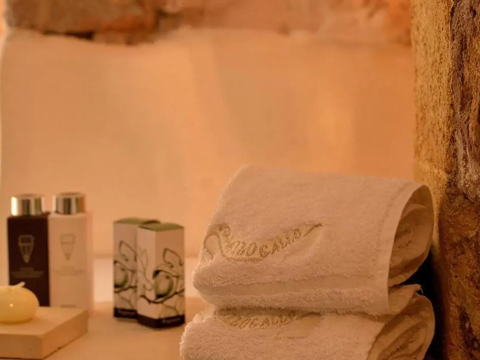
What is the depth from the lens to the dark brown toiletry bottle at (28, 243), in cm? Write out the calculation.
Opposite edges: (37, 195), (39, 305)
Actual size parallel to the image plane: about 14.1 cm
Size in the image = sqrt((39 - 37)^2 + (305 - 195)^2) = 110 px
Focal length: about 800 px
Distance from the camera = focal length * actual size / size in the image = 800 * 14.1 / 110 = 102.5 cm
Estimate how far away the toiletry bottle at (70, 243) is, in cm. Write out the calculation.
Opposite edges: (69, 192), (71, 306)
Actual size parallel to the image plane: about 14.8 cm
Size in the image = sqrt((71 - 69)^2 + (306 - 192)^2) = 114 px
Distance from the camera = focal length * actual size / size in the image = 800 * 14.8 / 114 = 103.9 cm
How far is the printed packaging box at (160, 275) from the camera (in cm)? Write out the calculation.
Opposite edges: (160, 222), (160, 327)
Actual size parallel to the image plane: about 12.8 cm
Size in the image = 327 - 222 = 105 px
Distance from the camera = focal length * actual size / size in the image = 800 * 12.8 / 105 = 97.5 cm
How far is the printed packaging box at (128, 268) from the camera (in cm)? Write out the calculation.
Opposite edges: (136, 217), (115, 317)
Actual size parallel to the image plane: about 13.0 cm
Size in the image = sqrt((136 - 115)^2 + (317 - 217)^2) = 102 px
Distance from the camera = focal length * actual size / size in the image = 800 * 13.0 / 102 = 102.0 cm
